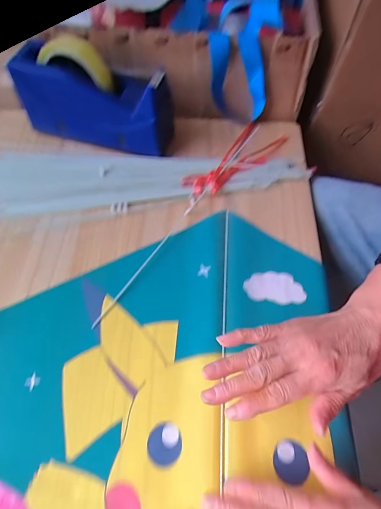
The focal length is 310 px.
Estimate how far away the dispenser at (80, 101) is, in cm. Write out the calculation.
Opposite edges: (9, 73), (173, 116)
True span ≈ 23.0 cm
Span in pixels = √((173 − 9)² + (116 − 73)²) = 170 px
Distance = focal length × true span / span in pixels = 310 × 23.0 / 170 = 41.9 cm
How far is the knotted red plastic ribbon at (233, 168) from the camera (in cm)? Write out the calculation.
Opposite edges: (185, 216), (279, 137)
True span ≈ 17.1 cm
Span in pixels = √((279 − 185)² + (216 − 137)²) = 123 px
Distance = focal length × true span / span in pixels = 310 × 17.1 / 123 = 43.1 cm
